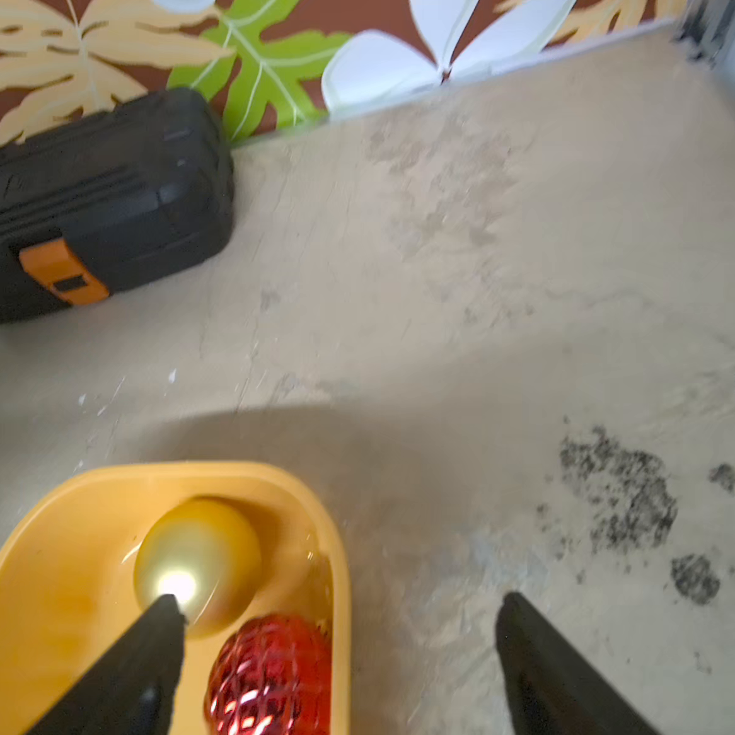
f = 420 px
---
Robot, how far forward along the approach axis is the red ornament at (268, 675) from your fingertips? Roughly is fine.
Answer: ~34mm.
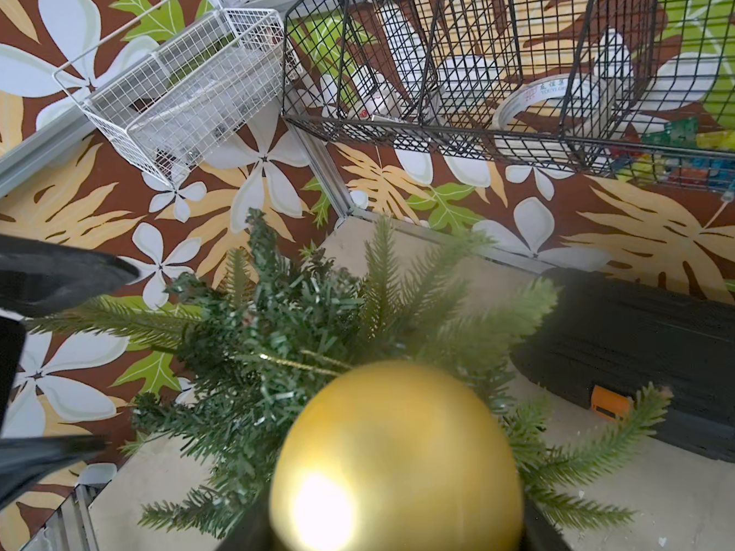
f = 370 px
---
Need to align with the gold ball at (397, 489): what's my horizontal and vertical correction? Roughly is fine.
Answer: Right by 1mm and up by 29mm.
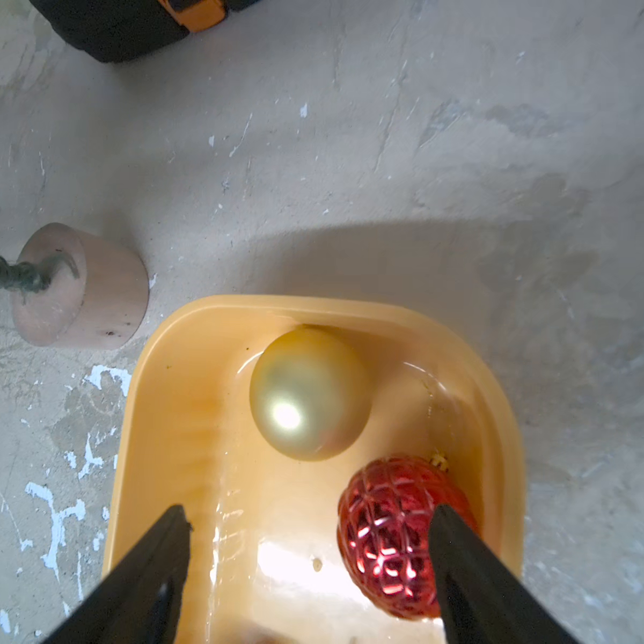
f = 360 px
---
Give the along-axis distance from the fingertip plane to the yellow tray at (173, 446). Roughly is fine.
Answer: ~74mm.
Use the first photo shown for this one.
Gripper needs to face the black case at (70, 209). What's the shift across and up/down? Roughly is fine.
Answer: Left by 192mm and up by 52mm.
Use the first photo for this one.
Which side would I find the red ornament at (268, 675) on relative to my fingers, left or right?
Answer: Left.
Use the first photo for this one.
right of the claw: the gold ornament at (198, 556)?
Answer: No.
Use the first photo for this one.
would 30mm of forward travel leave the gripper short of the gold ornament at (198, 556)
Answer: Yes.
